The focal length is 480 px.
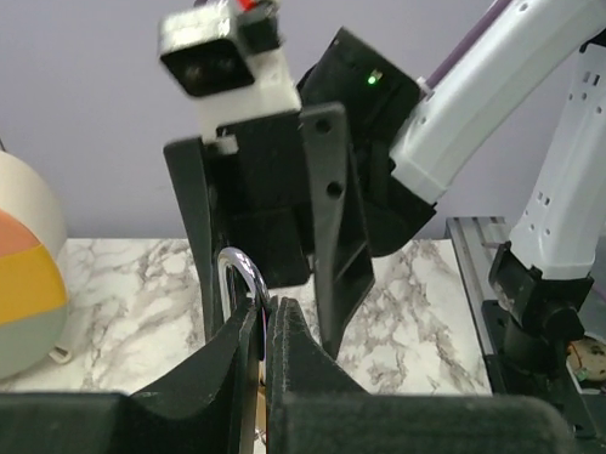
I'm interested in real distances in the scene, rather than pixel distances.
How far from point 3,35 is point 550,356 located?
84.5cm

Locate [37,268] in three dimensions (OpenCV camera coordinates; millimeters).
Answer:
(-284, 45, 496)

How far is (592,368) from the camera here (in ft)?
1.716

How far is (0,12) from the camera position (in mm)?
687

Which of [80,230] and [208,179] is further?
[80,230]

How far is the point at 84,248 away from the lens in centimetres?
80.4

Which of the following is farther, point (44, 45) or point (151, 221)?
point (151, 221)

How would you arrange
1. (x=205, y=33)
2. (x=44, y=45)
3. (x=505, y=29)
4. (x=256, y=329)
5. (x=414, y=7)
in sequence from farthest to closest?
(x=44, y=45) > (x=414, y=7) > (x=505, y=29) > (x=205, y=33) > (x=256, y=329)

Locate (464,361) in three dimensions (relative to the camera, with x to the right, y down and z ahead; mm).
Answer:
(187, 155, 548)

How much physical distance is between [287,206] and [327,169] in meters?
0.042

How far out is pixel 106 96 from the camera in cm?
73.8

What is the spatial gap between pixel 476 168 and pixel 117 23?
57.2cm

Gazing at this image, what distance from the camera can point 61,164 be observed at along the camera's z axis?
0.809 m

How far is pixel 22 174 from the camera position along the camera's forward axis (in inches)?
22.31

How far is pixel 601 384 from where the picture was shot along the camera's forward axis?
1.673 ft

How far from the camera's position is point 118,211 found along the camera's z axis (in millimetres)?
849

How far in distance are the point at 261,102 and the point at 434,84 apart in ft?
0.500

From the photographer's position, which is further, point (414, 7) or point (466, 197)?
point (466, 197)

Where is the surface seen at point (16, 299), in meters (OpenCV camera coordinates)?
(-0.311, 0.078, 0.500)

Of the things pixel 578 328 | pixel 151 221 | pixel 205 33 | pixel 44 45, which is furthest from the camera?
pixel 151 221

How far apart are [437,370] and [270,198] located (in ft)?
1.201

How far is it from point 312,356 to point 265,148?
0.181m

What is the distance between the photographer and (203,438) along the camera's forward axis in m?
0.044
